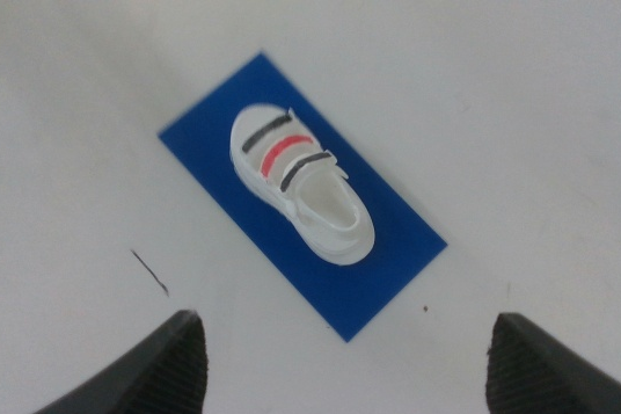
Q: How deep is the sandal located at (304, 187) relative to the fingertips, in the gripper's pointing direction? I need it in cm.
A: 21.6 cm in the pointing direction.
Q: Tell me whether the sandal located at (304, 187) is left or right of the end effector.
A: Left, that's it.
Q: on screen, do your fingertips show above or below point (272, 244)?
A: In the picture, the fingertips are below point (272, 244).
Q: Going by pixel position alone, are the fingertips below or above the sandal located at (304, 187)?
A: In the photo, the fingertips are below the sandal located at (304, 187).
